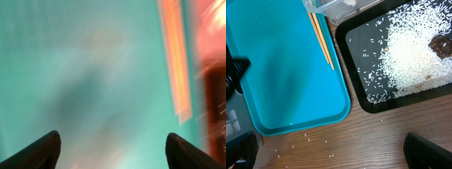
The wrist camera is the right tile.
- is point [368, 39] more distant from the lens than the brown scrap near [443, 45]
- yes
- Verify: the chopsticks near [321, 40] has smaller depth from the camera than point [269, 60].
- yes
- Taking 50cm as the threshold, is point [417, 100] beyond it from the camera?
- no
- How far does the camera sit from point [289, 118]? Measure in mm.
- 406mm
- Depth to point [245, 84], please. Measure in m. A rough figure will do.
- 0.43m
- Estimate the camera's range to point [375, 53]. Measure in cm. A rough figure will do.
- 32cm
